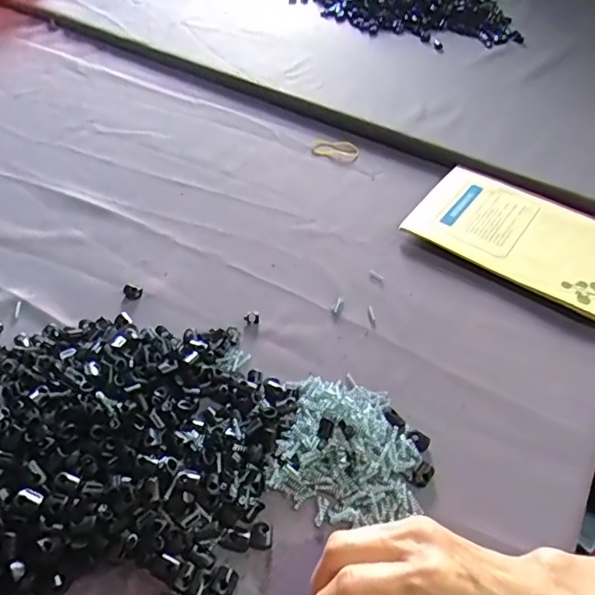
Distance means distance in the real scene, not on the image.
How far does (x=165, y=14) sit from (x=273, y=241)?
2.028ft

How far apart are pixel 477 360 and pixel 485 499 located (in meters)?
0.117

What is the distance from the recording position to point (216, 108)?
68.3 cm

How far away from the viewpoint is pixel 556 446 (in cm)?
36.6

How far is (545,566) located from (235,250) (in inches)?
13.70

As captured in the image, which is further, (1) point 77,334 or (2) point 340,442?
(1) point 77,334

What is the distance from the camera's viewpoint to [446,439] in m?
0.370

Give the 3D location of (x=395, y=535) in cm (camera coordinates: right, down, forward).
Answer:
(5.0, 12.0, 26.1)

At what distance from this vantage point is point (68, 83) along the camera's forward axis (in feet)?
2.347

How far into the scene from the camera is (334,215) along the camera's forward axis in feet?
1.756

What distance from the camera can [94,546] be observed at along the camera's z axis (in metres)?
0.303

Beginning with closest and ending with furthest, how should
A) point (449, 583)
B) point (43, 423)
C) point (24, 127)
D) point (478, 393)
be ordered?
point (449, 583), point (43, 423), point (478, 393), point (24, 127)

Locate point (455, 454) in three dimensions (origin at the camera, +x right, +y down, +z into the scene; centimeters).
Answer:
(11.1, 11.0, 36.2)

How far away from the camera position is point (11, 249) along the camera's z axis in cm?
48.5

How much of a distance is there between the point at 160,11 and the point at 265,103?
37.9cm

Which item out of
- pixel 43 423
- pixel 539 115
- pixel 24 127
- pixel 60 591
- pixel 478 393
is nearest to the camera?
pixel 60 591

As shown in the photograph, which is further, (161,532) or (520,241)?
(520,241)

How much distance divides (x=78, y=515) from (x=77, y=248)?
10.51 inches

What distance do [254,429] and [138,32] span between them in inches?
29.39

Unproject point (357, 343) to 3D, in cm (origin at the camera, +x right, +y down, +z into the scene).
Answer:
(4.9, 3.8, 42.3)

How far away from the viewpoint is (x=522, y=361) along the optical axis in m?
0.418

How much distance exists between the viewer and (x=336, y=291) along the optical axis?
45.8 cm
